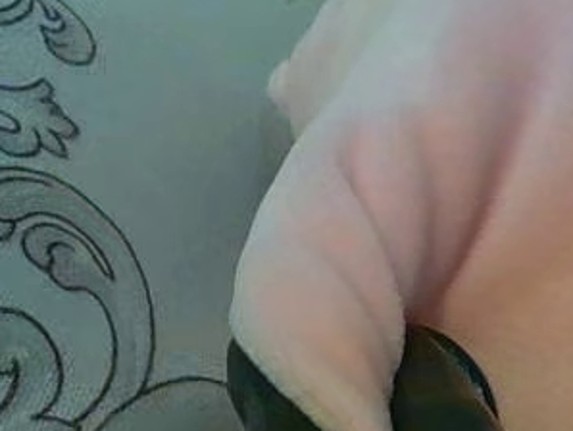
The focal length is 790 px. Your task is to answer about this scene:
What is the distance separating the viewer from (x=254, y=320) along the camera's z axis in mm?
76

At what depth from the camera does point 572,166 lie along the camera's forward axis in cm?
10.4

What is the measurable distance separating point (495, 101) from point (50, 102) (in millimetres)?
116

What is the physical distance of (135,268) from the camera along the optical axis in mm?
170

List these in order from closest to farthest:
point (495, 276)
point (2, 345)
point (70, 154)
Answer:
point (495, 276) → point (2, 345) → point (70, 154)

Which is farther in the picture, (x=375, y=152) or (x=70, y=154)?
(x=70, y=154)

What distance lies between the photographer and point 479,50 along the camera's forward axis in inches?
4.37

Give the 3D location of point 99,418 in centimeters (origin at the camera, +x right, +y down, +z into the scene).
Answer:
(-3.4, 3.7, 13.9)

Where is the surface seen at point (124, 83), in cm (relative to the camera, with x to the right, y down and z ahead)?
(-4.2, -3.4, 21.0)

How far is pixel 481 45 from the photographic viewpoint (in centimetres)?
11.2

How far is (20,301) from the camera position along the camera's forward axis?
0.475 feet

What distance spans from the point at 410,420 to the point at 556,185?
0.156 feet

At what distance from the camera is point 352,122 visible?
100 millimetres

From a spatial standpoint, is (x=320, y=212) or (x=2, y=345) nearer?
(x=320, y=212)

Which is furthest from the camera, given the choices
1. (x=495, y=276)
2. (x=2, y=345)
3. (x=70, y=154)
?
(x=70, y=154)

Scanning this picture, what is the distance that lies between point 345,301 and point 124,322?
90 millimetres

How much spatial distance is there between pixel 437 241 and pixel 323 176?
0.68 inches

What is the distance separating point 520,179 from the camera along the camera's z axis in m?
0.104

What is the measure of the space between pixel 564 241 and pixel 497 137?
0.016m

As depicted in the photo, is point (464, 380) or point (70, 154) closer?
point (464, 380)

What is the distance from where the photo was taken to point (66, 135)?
18.3 cm

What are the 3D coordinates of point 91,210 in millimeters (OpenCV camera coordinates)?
(-42, -1, 172)
